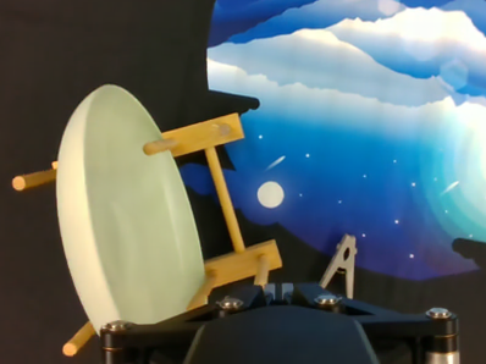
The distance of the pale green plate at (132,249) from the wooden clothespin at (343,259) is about 17.4 cm.
